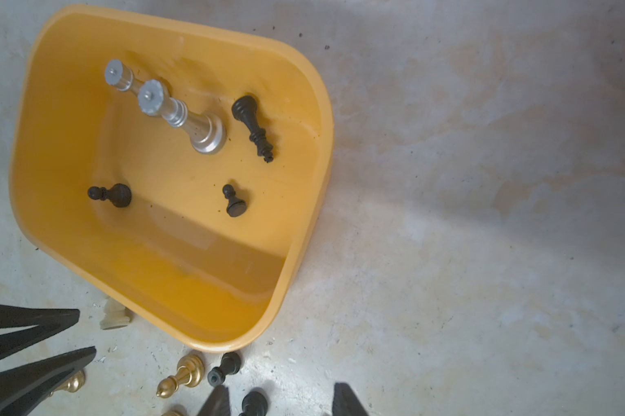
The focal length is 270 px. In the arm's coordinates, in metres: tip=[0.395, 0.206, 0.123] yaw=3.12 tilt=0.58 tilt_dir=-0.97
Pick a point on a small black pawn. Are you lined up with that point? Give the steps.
Small black pawn: at (255, 404)
Where the gripper would land: (337, 305)
Error right in the picture ~ -0.060 m
Error up in the picture ~ -0.074 m
Picture right, in the arm's axes = (cos(yaw), sin(yaw)) = (cos(3.12), sin(3.12)) = (-1.000, 0.022)
Picture up, in the arm's axes = (-sin(yaw), cos(yaw)) = (-0.022, -1.000)
Move = error right * picture right + error up * picture up = -0.060 * (-1.000, 0.022) + (-0.074) * (-0.022, -1.000) = (0.062, 0.073) m
New position = tip + move = (0.395, 0.206) + (0.062, 0.073) = (0.457, 0.279) m
Distance to move = sqrt(0.062**2 + 0.073**2) = 0.096 m
Lined up (within 0.02 m)? 0.096 >= 0.02, so no
